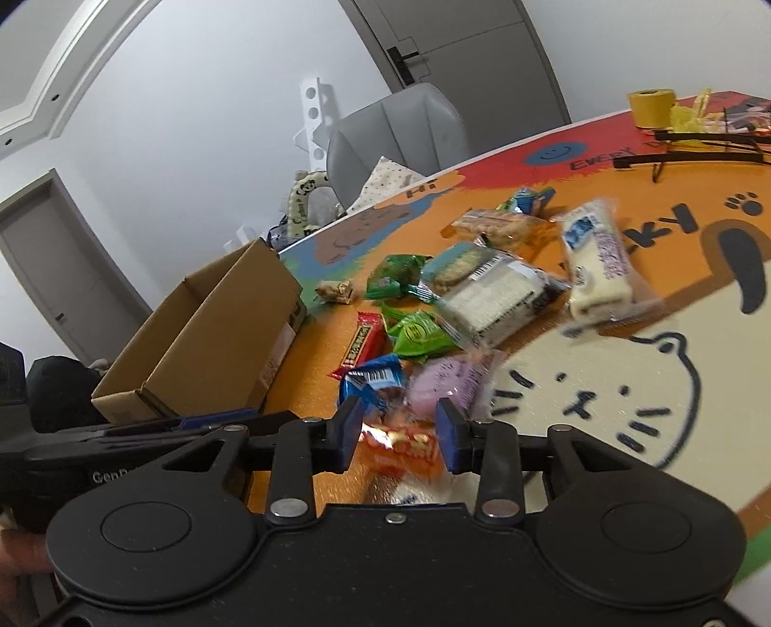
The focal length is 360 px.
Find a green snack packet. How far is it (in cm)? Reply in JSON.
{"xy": [416, 336], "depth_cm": 22.8}
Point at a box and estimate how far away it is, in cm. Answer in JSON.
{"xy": [210, 351], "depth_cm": 25.2}
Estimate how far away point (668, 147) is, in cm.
30.9
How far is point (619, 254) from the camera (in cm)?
18.3
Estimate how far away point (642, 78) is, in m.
0.77
